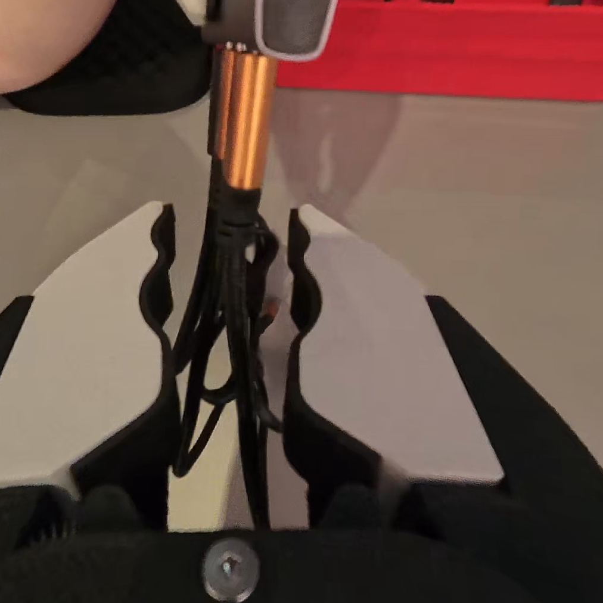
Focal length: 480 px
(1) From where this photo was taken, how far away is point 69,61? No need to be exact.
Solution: Looks like 31 cm.
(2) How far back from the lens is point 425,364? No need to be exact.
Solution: The depth is 8 cm.
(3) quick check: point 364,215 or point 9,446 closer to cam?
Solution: The closer one is point 9,446.
